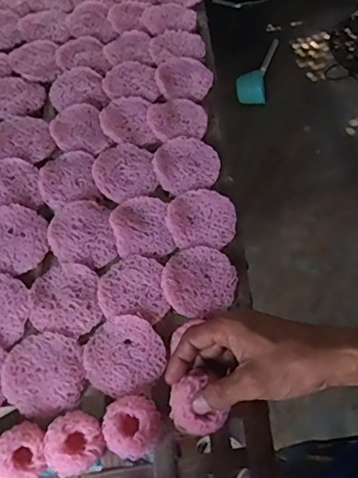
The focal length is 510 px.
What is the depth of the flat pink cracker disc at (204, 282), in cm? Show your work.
Edges: (161, 282), (237, 282)
Real size ~ 8.0 cm
Apparent size = 237 - 161 = 76 px
Depth = focal length * real size / apparent size = 510 * 8.0 / 76 = 53.7 cm
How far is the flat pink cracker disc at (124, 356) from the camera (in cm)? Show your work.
Edges: (82, 359), (167, 359)
Real size ~ 8.3 cm
Apparent size = 167 - 82 = 85 px
Depth = focal length * real size / apparent size = 510 * 8.3 / 85 = 49.8 cm
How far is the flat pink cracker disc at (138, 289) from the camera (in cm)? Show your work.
Edges: (98, 303), (168, 303)
Real size ~ 7.2 cm
Apparent size = 168 - 98 = 70 px
Depth = focal length * real size / apparent size = 510 * 7.2 / 70 = 52.5 cm
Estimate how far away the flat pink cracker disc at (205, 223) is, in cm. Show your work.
Edges: (165, 219), (237, 219)
Real size ~ 8.0 cm
Apparent size = 237 - 165 = 72 px
Depth = focal length * real size / apparent size = 510 * 8.0 / 72 = 56.7 cm
